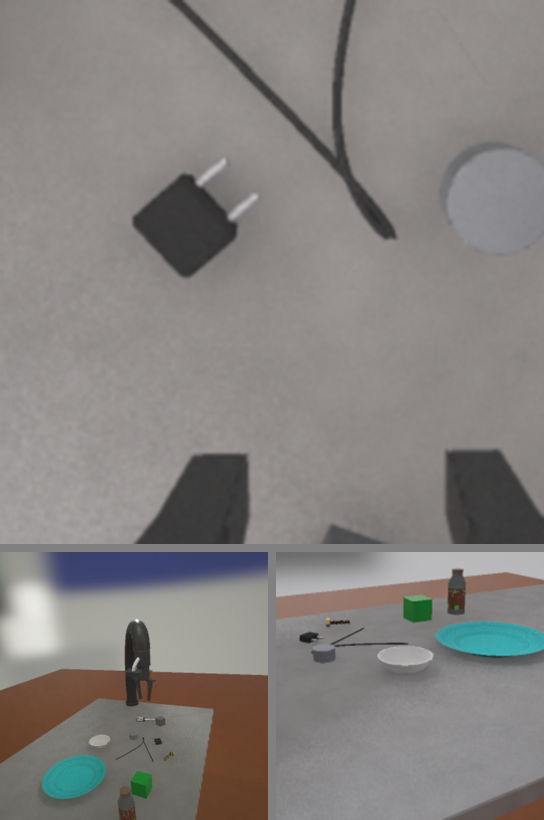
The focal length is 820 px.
Checking: how far is the spot at x=103, y=391 from my camera right now, in mm? Answer: Roughly 376mm.
Which object, the charger at pixel x=189, y=222 or the spot at x=52, y=486, has more distance to the camera? Answer: The spot at x=52, y=486.
i need the depth for the cylinder at pixel x=498, y=198
Measure in mm. Answer: Roughly 317mm.
Report the depth value at the spot at x=28, y=173. Measure in mm. Answer: Roughly 351mm.
For this photo, is the spot at x=84, y=489 or the spot at x=294, y=22 closer to the camera? Answer: The spot at x=294, y=22.
